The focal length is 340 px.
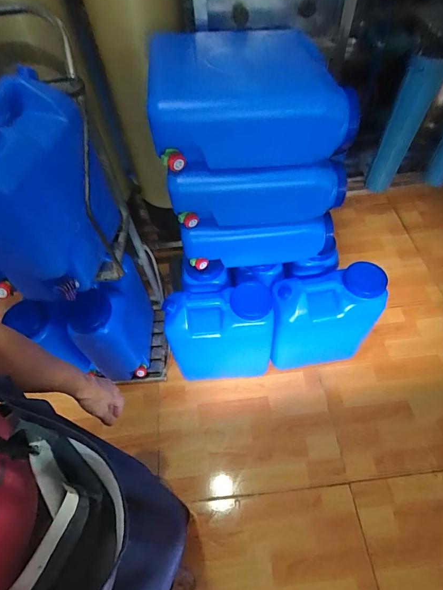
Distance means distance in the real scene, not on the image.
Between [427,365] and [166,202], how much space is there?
127.3 centimetres

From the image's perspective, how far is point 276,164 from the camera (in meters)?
0.808

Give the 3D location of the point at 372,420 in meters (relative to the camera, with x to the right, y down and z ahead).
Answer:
(0.559, 0.464, 1.278)

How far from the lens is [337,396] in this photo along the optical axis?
1315 millimetres

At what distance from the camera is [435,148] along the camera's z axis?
1.697m

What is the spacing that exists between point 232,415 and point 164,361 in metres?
0.346

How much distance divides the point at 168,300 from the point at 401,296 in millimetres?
1128

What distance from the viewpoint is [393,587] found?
992mm

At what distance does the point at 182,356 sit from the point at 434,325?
3.694 feet

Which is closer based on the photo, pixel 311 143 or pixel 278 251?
pixel 311 143

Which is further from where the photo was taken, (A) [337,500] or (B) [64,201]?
(A) [337,500]

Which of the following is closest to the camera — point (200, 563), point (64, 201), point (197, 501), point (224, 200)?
point (64, 201)

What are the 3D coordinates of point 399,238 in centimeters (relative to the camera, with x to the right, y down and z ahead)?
(94.7, -30.2, 182.0)

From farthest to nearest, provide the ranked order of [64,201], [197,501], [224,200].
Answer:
[197,501]
[224,200]
[64,201]

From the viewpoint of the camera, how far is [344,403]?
130.1cm

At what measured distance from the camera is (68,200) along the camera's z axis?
738 mm

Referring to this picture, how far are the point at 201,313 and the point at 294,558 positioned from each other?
0.796 meters

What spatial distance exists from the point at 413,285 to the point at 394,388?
546 mm

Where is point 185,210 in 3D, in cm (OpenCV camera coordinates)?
(-9.5, -22.4, 90.0)

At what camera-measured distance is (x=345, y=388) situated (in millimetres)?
1333

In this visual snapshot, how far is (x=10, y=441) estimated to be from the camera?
0.193m

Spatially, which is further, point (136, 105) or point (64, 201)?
point (136, 105)

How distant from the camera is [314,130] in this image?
0.745m
